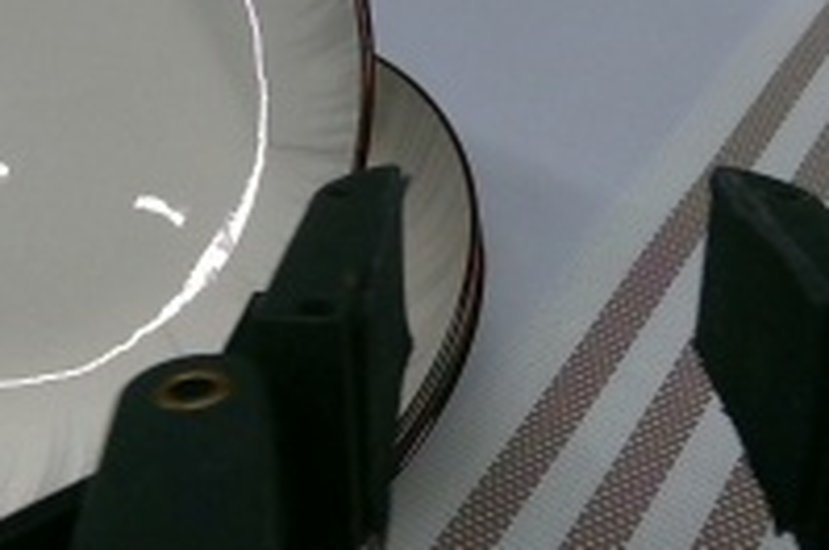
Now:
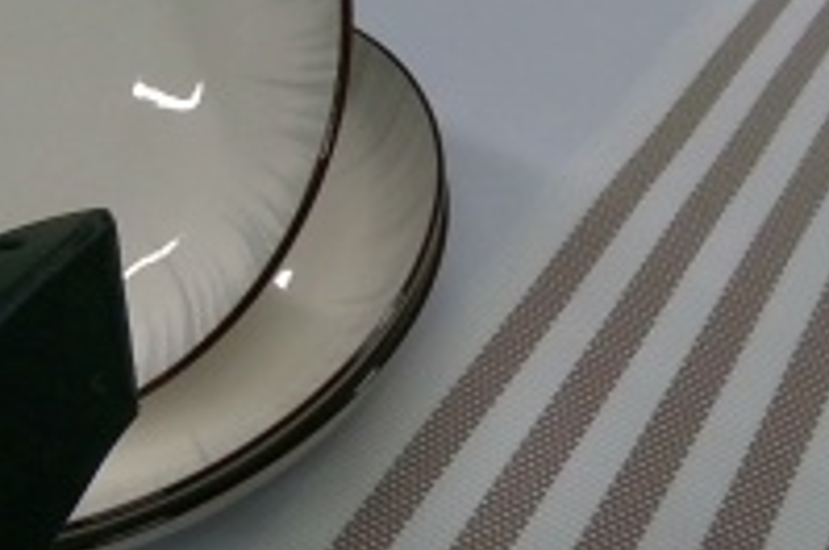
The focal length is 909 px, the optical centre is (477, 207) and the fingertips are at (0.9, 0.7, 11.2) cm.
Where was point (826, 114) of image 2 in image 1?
out of view
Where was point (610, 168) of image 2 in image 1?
[677, 188]
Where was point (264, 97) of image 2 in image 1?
[284, 164]
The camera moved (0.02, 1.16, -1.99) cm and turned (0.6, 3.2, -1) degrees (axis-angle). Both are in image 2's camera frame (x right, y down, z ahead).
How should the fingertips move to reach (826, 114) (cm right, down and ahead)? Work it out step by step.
In image 1: out of view, so can't triangulate
Estimated depth ≈ 29.1 cm
Right of the camera = (x - centre x) × depth / focal length = (826 - 477) × 29.1 / 909 = 11.2 cm
Down from the camera = (y - centre y) × depth / focal length = (114 - 207) × 29.1 / 909 = -3.0 cm
Offset = (right, down, depth) - fingertips = (11.2, -3.0, 29.1) - (0.9, 0.7, 11.2) = (10.3, -3.7, 17.9) cm
Would closing now pinch that exact spot? no
